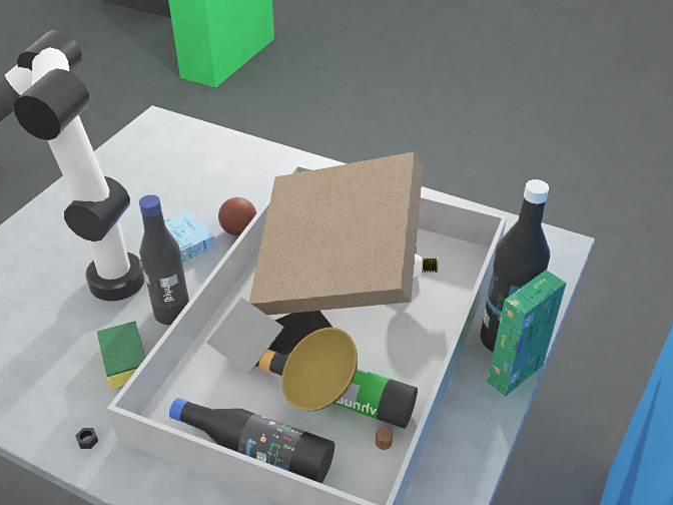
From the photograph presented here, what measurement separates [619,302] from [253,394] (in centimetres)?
140.8

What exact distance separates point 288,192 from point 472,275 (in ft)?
1.13

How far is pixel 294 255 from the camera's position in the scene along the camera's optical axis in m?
1.19

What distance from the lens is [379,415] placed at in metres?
1.08

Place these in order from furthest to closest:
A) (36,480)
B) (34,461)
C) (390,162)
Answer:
1. (36,480)
2. (390,162)
3. (34,461)

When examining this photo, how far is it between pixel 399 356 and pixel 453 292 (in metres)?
0.17

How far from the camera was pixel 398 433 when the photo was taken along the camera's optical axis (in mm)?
1098

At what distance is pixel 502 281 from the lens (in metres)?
1.11

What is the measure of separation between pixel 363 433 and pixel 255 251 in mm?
410

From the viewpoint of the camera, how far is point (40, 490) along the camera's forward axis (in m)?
1.77

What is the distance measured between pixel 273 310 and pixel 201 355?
0.13 metres

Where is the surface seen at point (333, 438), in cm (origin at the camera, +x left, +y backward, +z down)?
(0.4, -109.2, 26.1)

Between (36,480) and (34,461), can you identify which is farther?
(36,480)

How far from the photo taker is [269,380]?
3.829 feet

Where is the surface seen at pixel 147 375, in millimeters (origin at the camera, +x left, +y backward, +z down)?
(269, -1110, 175)

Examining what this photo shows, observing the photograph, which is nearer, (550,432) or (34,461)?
(34,461)

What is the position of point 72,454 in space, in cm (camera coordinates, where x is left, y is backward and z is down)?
(36.5, -107.6, 27.9)

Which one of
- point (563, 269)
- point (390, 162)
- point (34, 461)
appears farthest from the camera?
point (563, 269)

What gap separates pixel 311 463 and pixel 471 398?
27.7cm

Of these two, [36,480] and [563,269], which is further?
[36,480]

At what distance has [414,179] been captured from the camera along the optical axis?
117.7 cm

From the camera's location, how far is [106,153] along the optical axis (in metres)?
1.60

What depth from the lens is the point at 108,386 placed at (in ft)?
3.81
